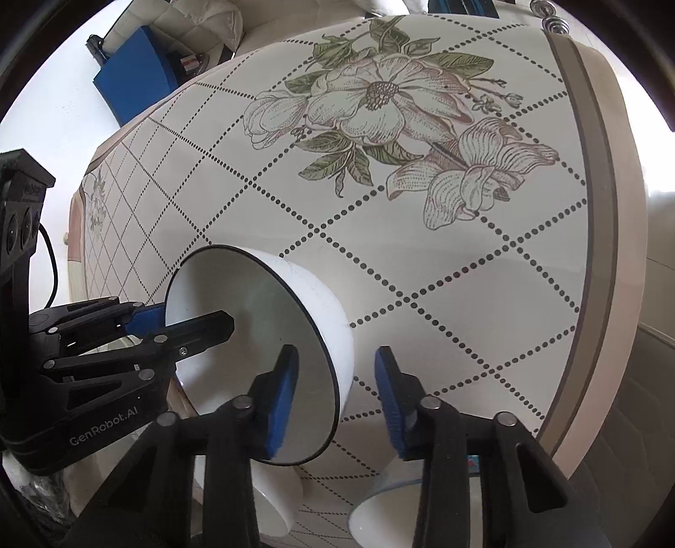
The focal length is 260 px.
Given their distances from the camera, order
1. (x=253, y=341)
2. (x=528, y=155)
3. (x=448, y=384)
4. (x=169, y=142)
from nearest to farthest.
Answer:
(x=528, y=155), (x=448, y=384), (x=253, y=341), (x=169, y=142)

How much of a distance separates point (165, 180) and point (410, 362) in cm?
27.1

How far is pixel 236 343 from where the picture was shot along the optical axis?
0.162 metres

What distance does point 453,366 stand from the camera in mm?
127

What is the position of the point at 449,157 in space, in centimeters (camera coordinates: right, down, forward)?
(5.8, -6.6, 11.2)

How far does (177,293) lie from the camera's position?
0.124 m

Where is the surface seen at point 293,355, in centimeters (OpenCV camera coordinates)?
(-1.8, 3.0, 11.2)

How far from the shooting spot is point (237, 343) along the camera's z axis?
0.531 feet

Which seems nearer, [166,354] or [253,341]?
[166,354]

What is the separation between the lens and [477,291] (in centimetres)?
11.7

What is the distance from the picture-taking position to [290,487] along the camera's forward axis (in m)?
0.157

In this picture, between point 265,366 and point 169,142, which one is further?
point 169,142

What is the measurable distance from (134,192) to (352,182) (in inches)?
11.50

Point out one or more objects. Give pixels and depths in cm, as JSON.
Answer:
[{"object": "cloth", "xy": [443, 295], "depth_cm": 12.5}]

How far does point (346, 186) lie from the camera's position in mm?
137

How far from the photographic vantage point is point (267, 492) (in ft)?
0.435

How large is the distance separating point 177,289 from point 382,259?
11.2 cm

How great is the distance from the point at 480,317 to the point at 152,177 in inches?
12.81
